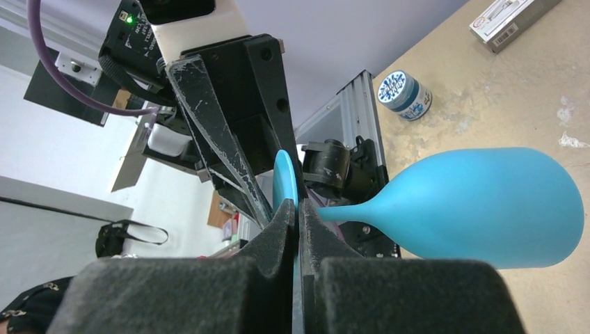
open gripper how much for the blue-lidded tin? -> Side to side, the width of the blue-lidded tin is about 5.9 cm.
Let me know the length of the blue-lidded tin. -> Measured end to end, the blue-lidded tin is approximately 8.9 cm.
Camera-to-small white box range? -> The distance between the lens and the small white box is 41.1 cm.
